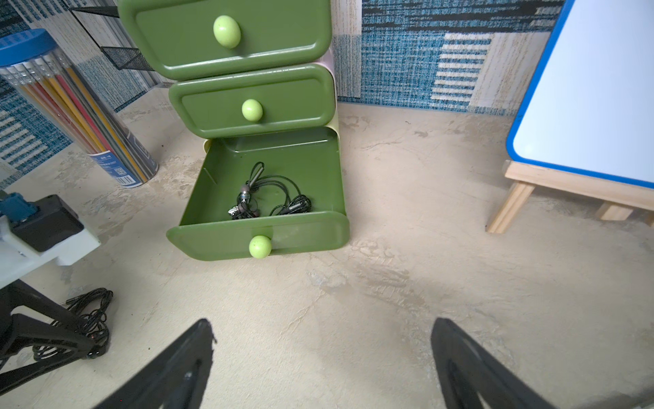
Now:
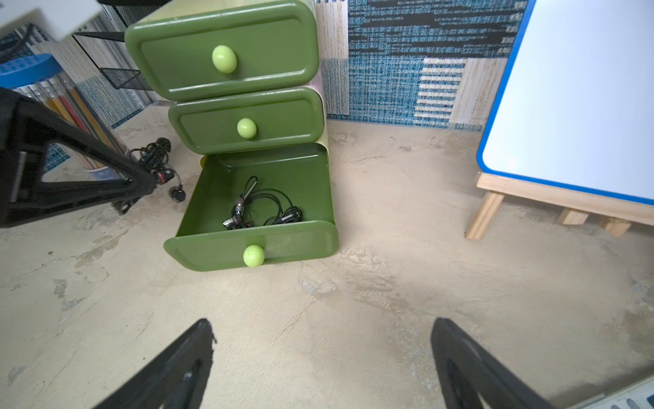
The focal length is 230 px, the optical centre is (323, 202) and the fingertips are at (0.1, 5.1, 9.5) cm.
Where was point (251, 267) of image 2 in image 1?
[257, 258]
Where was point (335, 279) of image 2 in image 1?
[345, 273]
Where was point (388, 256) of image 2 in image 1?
[402, 250]
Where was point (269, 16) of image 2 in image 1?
out of view
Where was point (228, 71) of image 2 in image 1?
[231, 45]
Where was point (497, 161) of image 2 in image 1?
[530, 148]
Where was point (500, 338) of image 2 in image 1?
[524, 342]
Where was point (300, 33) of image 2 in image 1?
[310, 2]
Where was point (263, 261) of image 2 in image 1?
[270, 252]
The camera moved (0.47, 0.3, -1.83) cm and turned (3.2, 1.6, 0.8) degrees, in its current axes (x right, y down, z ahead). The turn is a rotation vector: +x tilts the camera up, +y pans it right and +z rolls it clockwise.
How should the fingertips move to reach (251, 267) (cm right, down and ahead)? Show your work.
In image 1: (257, 258)
Lens distortion: small
With the camera's turn undone = (257, 258) rotated by (-3.2, -1.6, -0.8) degrees = (250, 273)
Shift in y = 273 - 267 = 6 px, too small to triangulate
Estimated depth ~ 26.9 cm
Right of the camera ~ -8.4 cm
Down from the camera ~ 7.1 cm
From the fingertips = (right, down, depth) - fingertips = (-8.4, 7.1, 26.9) - (0.1, 5.1, 9.5) = (-8.5, 2.0, 17.4) cm
Is that point where the fingertips would close? no
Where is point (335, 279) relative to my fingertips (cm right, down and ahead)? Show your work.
In image 1: (345, 273)
Lens distortion: small
With the camera's turn undone = (345, 273) rotated by (-3.2, -1.6, -0.8) degrees = (340, 287)
Shift in y = 287 - 279 = 8 px, too small to triangulate
Estimated depth ~ 28.3 cm
Right of the camera ~ 1.5 cm
Down from the camera ~ 8.9 cm
From the fingertips = (right, down, depth) - fingertips = (1.5, 8.9, 28.3) - (0.1, 5.1, 9.5) = (1.4, 3.8, 18.8) cm
Is that point where the fingertips would close? no
